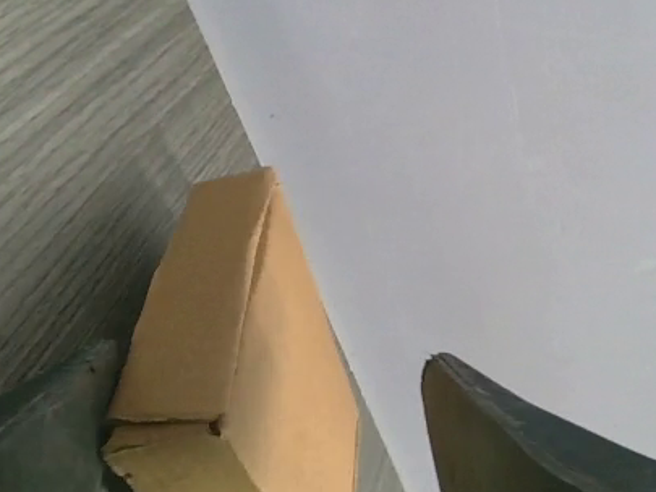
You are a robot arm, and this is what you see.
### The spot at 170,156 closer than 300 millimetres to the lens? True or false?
true

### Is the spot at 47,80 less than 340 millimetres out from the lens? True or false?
true

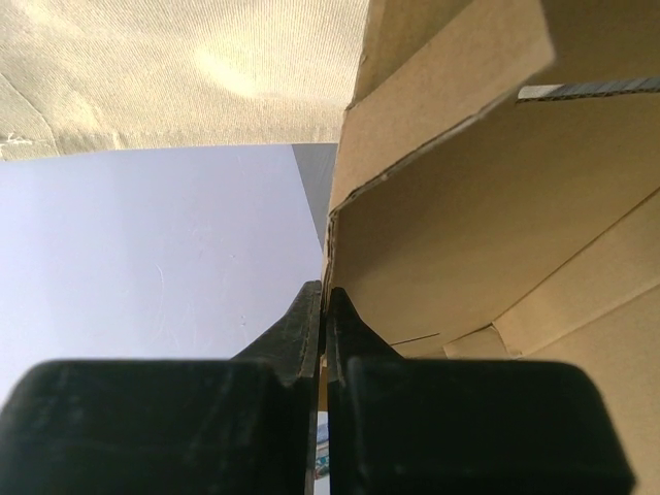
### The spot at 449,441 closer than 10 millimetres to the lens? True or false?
false

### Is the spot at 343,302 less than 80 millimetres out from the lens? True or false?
false

